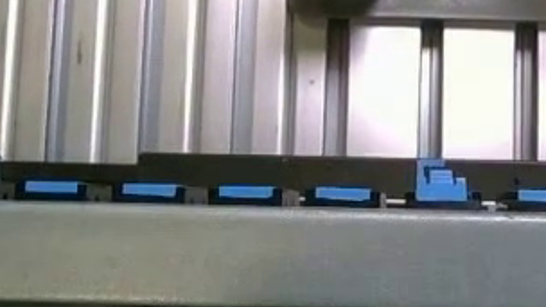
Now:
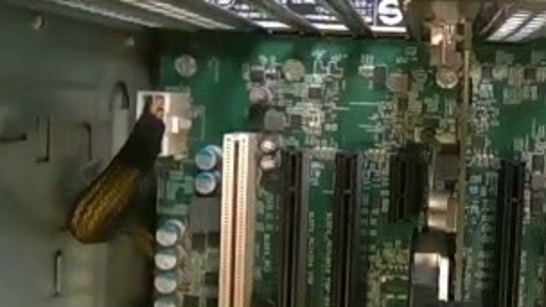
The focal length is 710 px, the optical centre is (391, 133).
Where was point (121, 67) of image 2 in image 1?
hidden
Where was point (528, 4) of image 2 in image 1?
hidden
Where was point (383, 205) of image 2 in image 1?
out of view
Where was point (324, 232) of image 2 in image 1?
out of view
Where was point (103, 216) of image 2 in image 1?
out of view
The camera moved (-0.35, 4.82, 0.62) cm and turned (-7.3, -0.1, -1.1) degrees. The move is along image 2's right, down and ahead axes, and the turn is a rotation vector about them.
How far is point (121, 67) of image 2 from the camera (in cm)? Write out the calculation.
Same point in image 1: hidden, so can't triangulate
Depth ≈ 25.6 cm
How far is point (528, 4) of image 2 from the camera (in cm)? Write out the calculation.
Same point in image 1: hidden, so can't triangulate
Depth ≈ 16.1 cm
